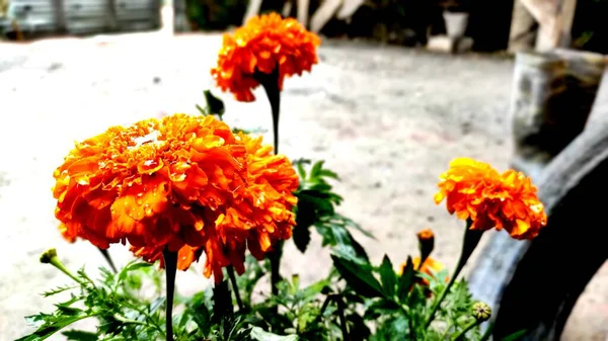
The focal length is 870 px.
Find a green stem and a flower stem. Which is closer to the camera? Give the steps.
Green stem: pixel (460, 265), depth: about 41.2 cm
Flower stem: pixel (276, 109), depth: about 46.7 cm
Comparison: 41.2 < 46.7
Closer to the camera: green stem
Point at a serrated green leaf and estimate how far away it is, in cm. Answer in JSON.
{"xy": [358, 277], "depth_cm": 42.4}
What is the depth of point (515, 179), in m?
0.395
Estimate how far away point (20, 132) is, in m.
0.407
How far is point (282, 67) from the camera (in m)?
0.450
